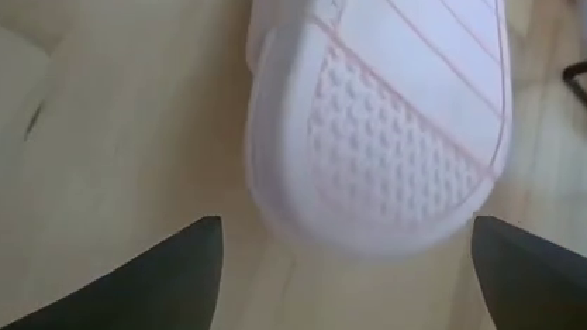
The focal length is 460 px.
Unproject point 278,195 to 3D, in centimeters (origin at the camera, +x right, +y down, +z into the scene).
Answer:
(-0.3, 0.7, 10.9)

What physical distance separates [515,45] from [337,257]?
24.8cm

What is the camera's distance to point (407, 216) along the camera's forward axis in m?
0.13

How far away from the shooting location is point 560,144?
31.8 centimetres

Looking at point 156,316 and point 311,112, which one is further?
point 311,112

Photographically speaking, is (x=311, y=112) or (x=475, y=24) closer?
(x=311, y=112)

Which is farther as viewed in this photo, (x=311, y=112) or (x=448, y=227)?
(x=448, y=227)

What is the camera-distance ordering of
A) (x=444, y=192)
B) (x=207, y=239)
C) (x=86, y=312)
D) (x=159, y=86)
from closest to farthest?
(x=86, y=312) → (x=207, y=239) → (x=444, y=192) → (x=159, y=86)

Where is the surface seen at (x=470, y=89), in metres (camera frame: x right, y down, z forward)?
(0.061, -0.026, 0.153)

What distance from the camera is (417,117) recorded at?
0.13 meters

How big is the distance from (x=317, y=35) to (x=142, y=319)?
7.2 cm

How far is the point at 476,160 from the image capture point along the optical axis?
0.484ft

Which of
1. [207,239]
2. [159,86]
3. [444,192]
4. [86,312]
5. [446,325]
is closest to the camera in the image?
[86,312]

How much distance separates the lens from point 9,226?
13.1 centimetres

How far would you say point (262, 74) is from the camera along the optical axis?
10.9cm

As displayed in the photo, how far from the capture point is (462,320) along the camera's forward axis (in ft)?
0.77

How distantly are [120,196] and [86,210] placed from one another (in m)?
0.01

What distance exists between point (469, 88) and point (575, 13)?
28.9 centimetres

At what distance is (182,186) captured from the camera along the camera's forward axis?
16.1 cm

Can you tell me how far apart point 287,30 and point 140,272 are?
6.3 cm

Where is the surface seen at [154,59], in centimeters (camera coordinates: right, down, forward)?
(-4.8, -3.7, 16.0)

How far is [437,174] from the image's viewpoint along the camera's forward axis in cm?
13.6
